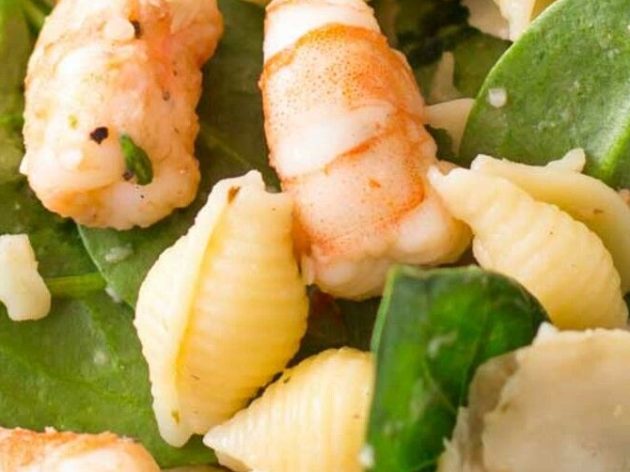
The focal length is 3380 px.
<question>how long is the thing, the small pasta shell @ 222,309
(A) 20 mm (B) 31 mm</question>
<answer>B</answer>
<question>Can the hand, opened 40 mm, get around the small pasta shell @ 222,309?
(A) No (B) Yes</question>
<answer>B</answer>
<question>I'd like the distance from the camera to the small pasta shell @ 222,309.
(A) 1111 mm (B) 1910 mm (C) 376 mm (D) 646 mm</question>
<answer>C</answer>
